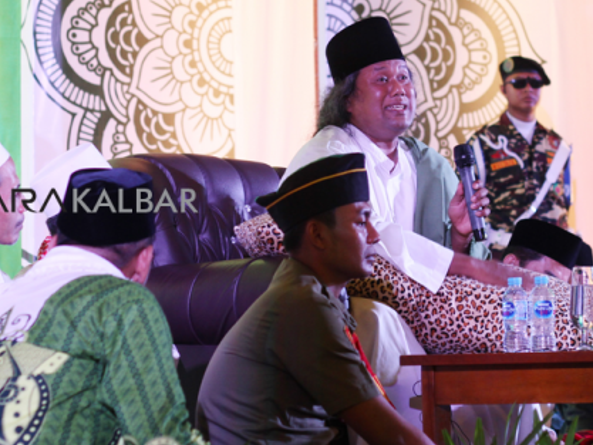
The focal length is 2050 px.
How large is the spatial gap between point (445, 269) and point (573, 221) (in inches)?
227

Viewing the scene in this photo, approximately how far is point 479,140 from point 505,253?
142 inches

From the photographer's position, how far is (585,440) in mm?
6431

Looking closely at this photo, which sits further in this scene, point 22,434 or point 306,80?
point 306,80

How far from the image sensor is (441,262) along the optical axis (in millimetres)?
6021

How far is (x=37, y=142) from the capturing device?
30.0 feet

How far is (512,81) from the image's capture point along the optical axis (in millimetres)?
11072

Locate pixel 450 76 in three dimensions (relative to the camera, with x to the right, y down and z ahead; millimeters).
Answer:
(866, -826, 11547)

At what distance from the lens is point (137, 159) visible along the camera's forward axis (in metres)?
7.13

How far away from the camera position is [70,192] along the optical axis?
3.50m

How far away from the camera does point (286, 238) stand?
4.75m

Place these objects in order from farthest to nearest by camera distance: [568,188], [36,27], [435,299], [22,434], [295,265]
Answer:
[568,188] > [36,27] > [435,299] > [295,265] > [22,434]

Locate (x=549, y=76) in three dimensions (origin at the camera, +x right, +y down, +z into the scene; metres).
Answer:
(1.46, -0.84, 11.77)

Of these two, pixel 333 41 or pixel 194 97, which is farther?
pixel 194 97

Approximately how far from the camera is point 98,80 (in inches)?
377

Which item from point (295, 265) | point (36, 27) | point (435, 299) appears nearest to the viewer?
point (295, 265)

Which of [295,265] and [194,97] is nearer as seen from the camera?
[295,265]

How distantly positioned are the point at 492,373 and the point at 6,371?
2.01m

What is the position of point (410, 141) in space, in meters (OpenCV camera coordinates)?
(0.40, -0.28, 7.16)

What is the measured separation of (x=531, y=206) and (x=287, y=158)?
144 centimetres

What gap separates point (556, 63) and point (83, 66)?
11.3 ft

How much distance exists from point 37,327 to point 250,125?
7.18 m

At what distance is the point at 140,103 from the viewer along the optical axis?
9.82 m
